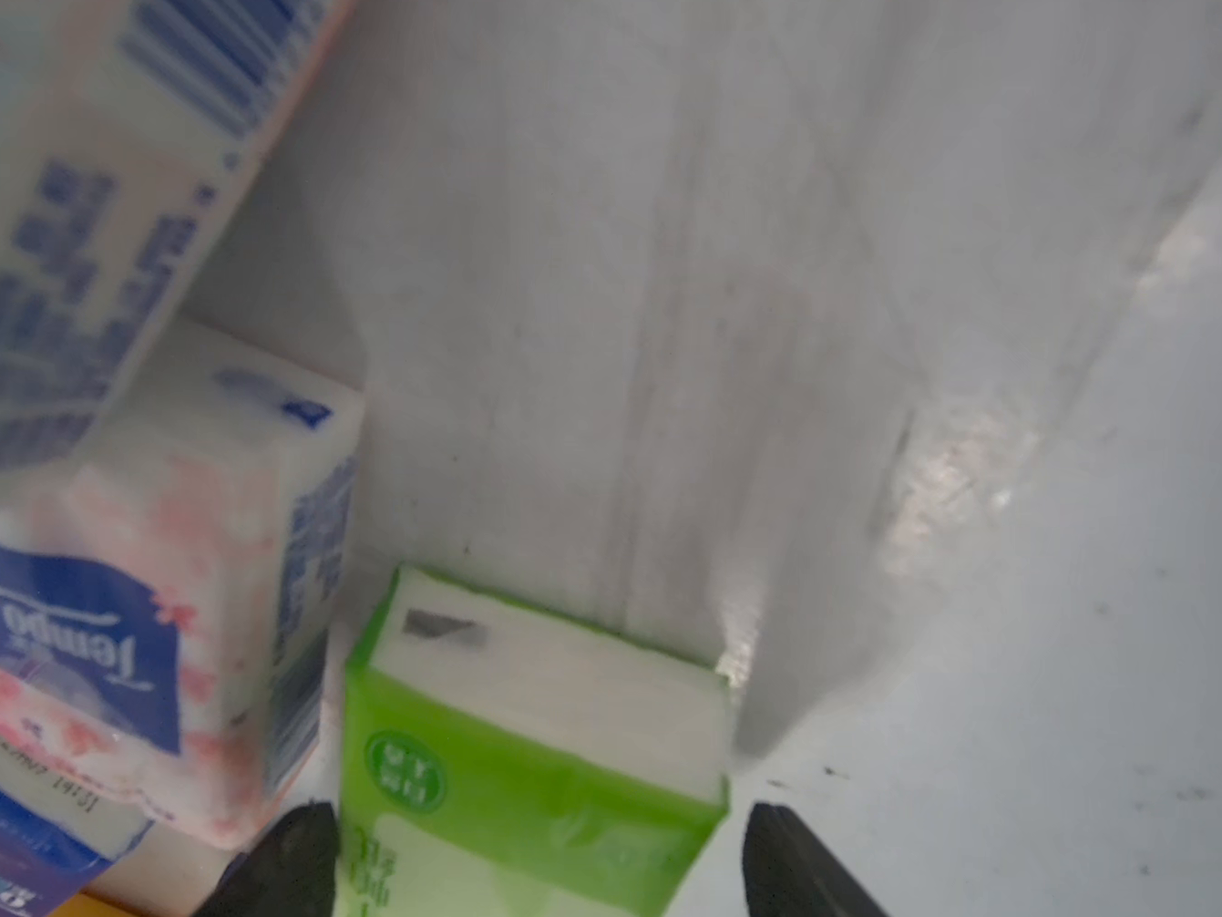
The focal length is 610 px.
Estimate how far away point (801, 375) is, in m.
0.073
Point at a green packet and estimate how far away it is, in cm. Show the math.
Pixel: (537, 738)
Edges: (344, 764), (679, 883)
Span in pixels = √((679 − 344)² + (883 − 764)²) = 356 px
Physical span ≈ 4.6 cm
Distance from the camera = focal length × physical span / span in pixels = 610 × 4.6 / 356 = 7.9 cm
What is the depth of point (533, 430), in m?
0.085
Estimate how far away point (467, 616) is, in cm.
8.8
